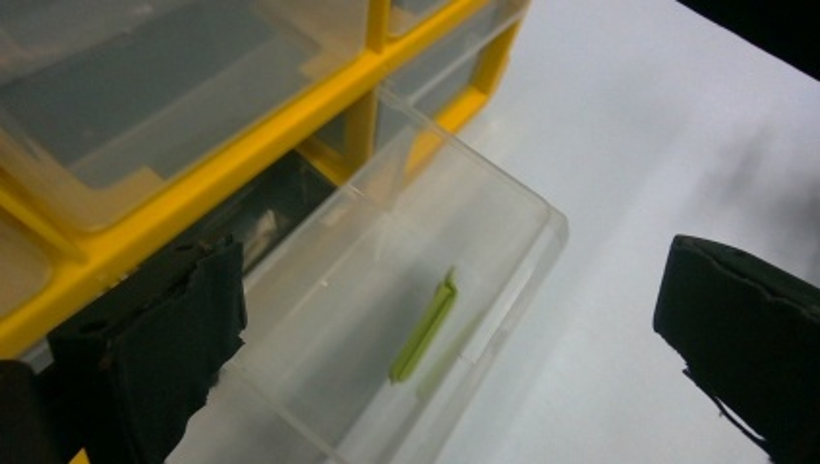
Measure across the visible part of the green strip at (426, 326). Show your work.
Real span ≈ 5.8 cm
Endpoints: (395, 382), (453, 281)
Span in pixels = √((453 - 395)² + (382 - 281)²) = 116 px
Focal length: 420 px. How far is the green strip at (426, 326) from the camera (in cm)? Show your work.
Depth = focal length · real span / span in pixels = 420 · 5.8 / 116 = 21.0 cm
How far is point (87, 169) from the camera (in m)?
0.098
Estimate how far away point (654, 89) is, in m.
0.372
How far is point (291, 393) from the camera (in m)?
0.213
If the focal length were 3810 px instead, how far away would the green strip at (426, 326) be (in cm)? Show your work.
Depth = focal length · real span / span in pixels = 3810 · 5.8 / 116 = 190.5 cm
